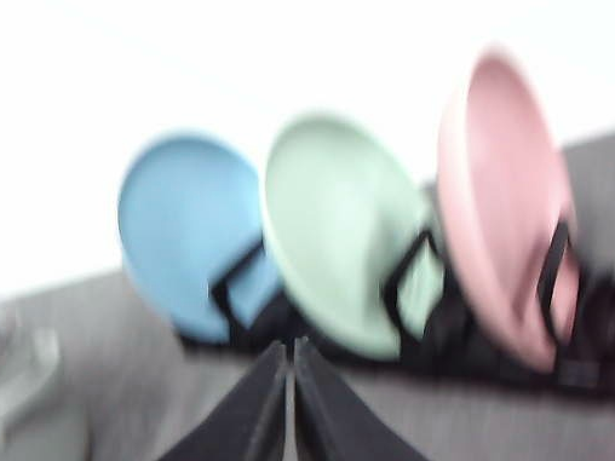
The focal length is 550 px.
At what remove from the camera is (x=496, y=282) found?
30.6 cm

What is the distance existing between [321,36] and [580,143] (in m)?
0.35

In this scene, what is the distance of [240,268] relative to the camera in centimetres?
52.3

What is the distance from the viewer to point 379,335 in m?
0.41

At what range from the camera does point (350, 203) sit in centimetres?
48.1

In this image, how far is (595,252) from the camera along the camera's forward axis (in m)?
0.48

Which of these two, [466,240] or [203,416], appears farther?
[203,416]

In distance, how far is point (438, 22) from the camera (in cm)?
66.8

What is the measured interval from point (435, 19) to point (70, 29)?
474 mm

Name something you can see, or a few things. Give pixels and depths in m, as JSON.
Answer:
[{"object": "green plate", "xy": [340, 230], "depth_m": 0.461}]

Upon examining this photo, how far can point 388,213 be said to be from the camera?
0.49 metres

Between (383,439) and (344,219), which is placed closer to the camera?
(383,439)

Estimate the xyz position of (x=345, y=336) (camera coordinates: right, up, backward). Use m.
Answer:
(0.026, -0.074, -0.379)

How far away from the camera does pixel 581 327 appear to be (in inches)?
14.61

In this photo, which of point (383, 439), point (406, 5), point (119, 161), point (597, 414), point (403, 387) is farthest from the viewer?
point (119, 161)

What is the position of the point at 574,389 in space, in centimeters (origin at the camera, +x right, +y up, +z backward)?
(16.3, -9.7, -34.4)

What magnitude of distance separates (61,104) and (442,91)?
52.6 centimetres

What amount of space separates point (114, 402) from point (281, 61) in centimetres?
45.5
